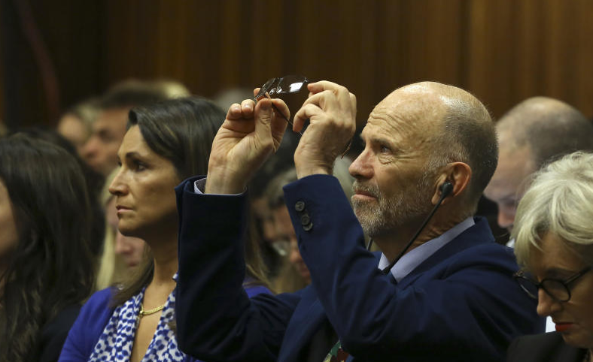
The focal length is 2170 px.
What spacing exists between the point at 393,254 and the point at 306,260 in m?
0.47

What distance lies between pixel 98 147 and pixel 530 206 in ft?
18.4

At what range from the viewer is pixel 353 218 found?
3.67 meters

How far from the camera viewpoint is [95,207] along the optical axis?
740 centimetres

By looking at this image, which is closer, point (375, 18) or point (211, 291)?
point (211, 291)

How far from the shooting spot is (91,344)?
198 inches

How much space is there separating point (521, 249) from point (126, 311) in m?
1.75

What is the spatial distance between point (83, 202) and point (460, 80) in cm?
364

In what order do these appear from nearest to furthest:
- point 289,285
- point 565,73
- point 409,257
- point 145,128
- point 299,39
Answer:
point 409,257
point 145,128
point 289,285
point 565,73
point 299,39

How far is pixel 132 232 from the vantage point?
5.02 meters

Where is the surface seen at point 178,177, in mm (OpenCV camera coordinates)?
(-275, -8, 5056)

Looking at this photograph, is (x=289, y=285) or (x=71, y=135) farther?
(x=71, y=135)

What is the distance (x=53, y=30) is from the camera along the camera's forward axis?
1141 cm

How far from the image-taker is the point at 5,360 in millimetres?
5255

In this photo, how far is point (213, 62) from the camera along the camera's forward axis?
35.4ft

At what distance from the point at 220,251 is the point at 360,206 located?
1.05ft

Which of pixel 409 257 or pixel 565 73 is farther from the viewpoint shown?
pixel 565 73

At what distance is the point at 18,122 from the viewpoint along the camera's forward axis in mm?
11150

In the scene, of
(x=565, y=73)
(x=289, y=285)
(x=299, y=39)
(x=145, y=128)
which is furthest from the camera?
(x=299, y=39)

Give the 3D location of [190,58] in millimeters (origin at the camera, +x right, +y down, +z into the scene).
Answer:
(-535, -614, 10890)

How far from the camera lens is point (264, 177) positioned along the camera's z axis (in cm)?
708

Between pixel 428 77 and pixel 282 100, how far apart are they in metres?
5.12

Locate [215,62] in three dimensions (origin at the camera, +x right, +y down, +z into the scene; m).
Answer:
(-0.40, -0.59, 10.76)
